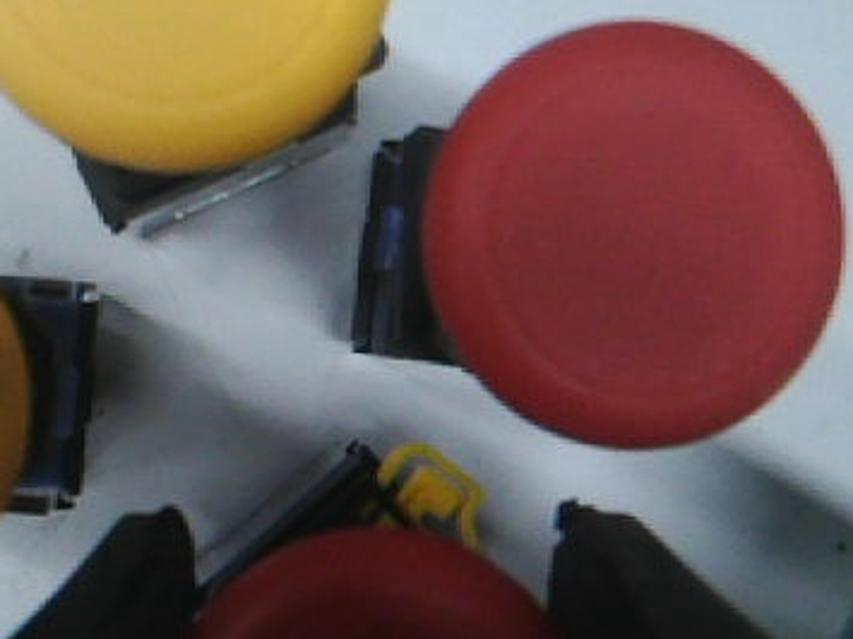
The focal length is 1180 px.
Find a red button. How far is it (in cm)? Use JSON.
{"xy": [635, 239], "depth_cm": 10.3}
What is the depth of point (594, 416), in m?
0.103
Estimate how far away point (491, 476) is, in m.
0.178
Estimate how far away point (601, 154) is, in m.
0.102
